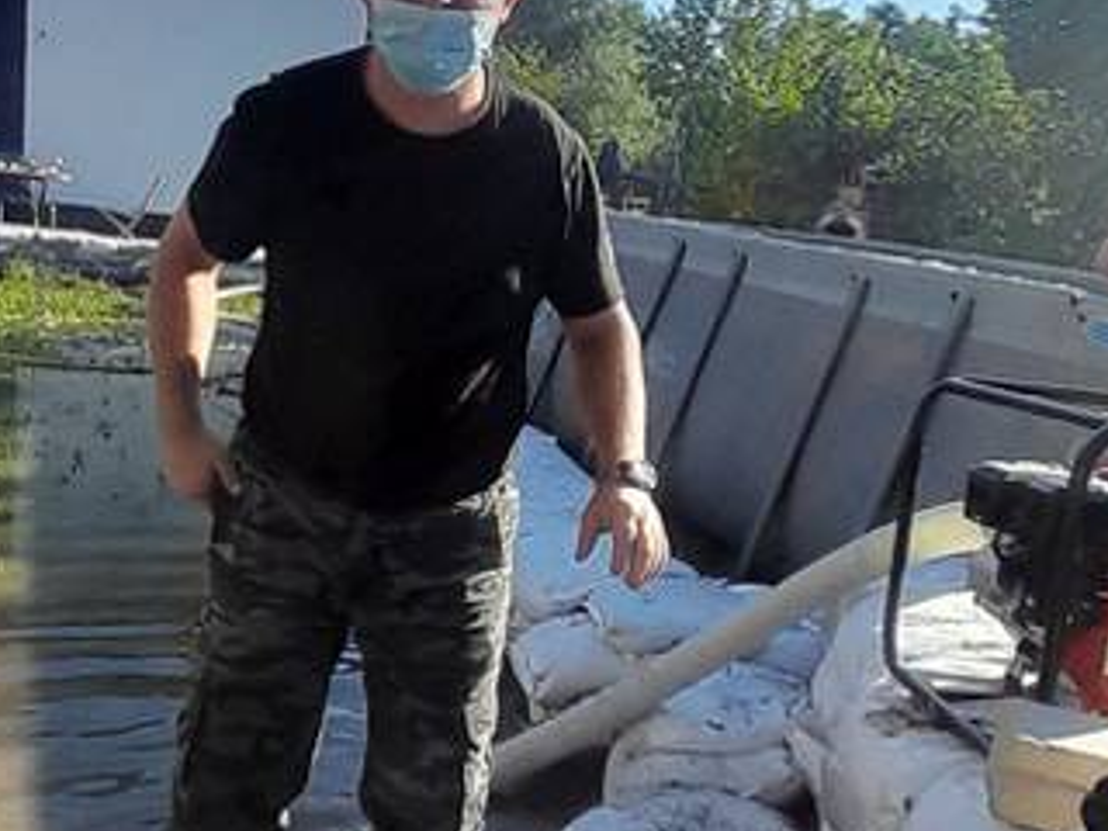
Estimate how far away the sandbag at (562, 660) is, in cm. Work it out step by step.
Edges: (516, 689), (614, 638)
Actual size ≈ 27.4 cm
Size in the image = √((614 - 516)² + (689 - 638)²) = 110 px
Focal length ≈ 1580 px
Depth = focal length × actual size / size in the image = 1580 × 27.4 / 110 = 393.6 cm
